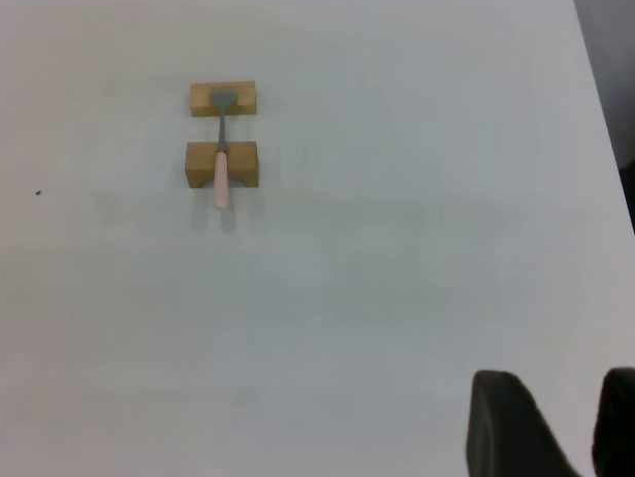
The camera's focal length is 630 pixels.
please estimate depth for the spot at pixel (397, 161)
A rough figure will do. -> 57 cm
please estimate depth for the spot at pixel (185, 457)
A rough figure will do. -> 44 cm
please estimate depth for the spot at pixel (504, 55)
A rough figure will do. -> 64 cm
please estimate depth for the spot at pixel (88, 122)
A rough figure will do. -> 58 cm
please estimate depth for the spot at pixel (88, 194)
A rough figure will do. -> 54 cm
